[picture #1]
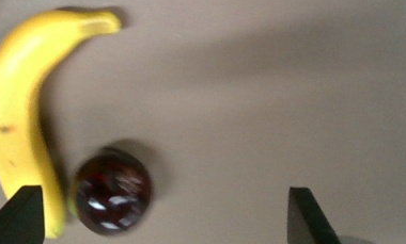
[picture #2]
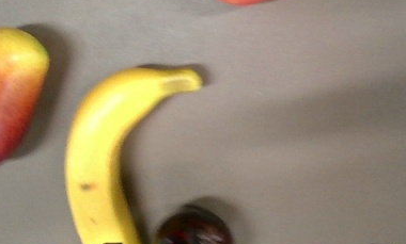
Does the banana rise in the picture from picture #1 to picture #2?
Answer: no
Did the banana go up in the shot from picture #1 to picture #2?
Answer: no
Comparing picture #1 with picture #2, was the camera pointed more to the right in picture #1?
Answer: yes
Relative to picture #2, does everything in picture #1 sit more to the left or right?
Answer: left
